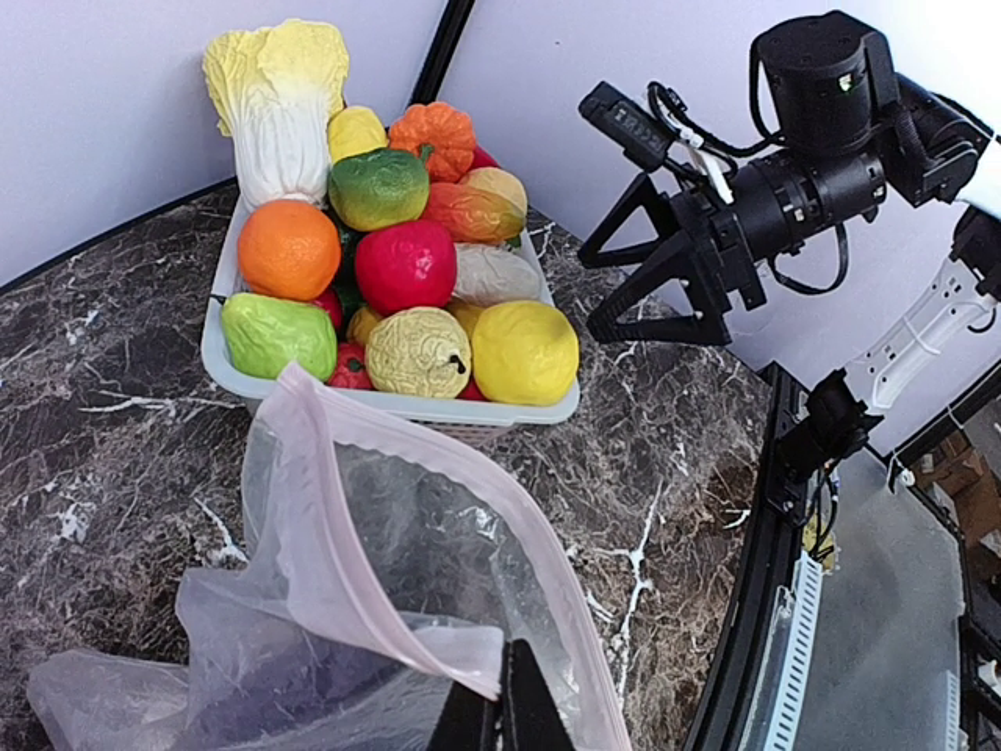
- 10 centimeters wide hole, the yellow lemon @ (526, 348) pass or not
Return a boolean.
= true
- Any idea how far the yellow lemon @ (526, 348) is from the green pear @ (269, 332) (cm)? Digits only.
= 16.1
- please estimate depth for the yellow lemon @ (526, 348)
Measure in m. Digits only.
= 0.343
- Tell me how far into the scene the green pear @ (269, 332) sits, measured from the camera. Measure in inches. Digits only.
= 12.1
